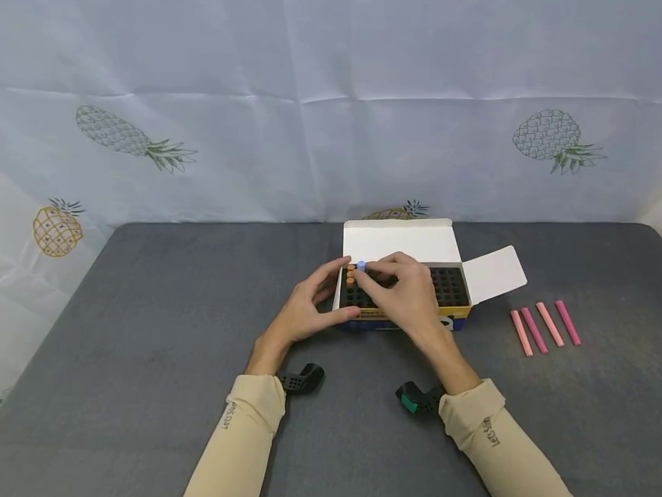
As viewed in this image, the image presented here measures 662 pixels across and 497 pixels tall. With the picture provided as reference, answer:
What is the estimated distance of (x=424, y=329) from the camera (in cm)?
40.4

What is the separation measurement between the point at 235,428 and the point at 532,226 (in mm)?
598

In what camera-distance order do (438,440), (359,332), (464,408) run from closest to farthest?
(464,408) → (438,440) → (359,332)

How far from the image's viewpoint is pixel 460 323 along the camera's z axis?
509 millimetres

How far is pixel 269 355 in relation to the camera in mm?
466

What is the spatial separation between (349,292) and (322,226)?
0.684 feet

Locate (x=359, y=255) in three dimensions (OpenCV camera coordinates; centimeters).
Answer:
(4.3, 1.2, 52.7)

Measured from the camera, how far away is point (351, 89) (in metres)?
0.442

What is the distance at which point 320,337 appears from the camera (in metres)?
0.531

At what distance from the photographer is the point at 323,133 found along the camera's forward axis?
0.502 meters

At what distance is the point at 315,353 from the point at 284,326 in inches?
2.74

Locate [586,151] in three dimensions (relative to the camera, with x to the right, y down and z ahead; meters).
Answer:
(0.382, -0.161, 0.503)

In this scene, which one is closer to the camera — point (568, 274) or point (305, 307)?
point (305, 307)

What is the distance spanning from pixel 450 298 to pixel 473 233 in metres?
0.240

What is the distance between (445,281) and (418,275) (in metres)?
0.108

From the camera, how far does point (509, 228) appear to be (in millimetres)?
655

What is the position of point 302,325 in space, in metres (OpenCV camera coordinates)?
(-0.037, 0.111, 0.481)

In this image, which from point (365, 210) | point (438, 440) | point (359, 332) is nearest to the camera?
point (438, 440)

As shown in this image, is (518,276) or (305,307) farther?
(305,307)

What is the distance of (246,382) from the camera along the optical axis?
1.464 feet

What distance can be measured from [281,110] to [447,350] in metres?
0.390

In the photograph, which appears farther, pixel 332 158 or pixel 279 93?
pixel 332 158

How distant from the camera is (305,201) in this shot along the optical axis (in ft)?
2.067
